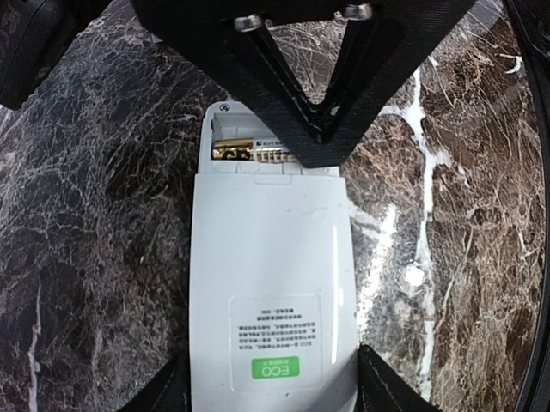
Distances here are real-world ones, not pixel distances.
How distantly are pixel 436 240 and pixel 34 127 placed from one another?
0.21 m

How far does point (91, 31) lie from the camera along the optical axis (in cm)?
14.2

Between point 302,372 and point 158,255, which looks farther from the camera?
point 158,255

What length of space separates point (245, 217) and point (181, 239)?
0.03 m

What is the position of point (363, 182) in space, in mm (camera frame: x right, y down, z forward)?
(41, -11, 123)

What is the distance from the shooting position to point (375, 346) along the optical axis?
4.03 inches

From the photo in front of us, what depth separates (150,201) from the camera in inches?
4.45

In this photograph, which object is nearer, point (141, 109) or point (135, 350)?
point (135, 350)

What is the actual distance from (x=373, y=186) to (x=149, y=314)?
0.11 metres

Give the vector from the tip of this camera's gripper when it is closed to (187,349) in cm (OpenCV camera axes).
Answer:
(-3.2, -0.1, 0.5)

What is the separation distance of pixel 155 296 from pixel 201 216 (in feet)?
0.12

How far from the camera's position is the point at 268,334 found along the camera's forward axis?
0.279 feet

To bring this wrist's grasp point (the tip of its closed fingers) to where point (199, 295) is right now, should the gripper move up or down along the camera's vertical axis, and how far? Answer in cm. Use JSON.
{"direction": "up", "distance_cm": 2.6}

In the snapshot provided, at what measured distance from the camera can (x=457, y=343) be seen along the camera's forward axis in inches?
4.09

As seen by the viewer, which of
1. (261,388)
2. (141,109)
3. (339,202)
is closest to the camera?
(261,388)

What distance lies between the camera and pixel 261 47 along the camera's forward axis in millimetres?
68

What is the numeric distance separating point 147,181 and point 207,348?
0.233ft

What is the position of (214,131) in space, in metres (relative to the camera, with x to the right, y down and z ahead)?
(-0.021, -0.029, 0.110)

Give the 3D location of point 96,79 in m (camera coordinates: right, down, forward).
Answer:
(-0.092, -0.069, 0.130)

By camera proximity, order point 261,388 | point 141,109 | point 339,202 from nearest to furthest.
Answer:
point 261,388
point 339,202
point 141,109

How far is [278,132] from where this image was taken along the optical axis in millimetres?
87

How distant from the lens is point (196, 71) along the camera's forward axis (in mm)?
134

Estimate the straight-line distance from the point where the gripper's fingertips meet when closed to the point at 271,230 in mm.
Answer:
47

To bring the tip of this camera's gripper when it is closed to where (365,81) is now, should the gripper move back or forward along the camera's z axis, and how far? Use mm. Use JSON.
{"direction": "back", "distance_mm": 25}

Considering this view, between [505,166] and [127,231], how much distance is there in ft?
0.66

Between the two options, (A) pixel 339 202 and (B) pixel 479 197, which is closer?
(A) pixel 339 202

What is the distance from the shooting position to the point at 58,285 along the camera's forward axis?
0.325 ft
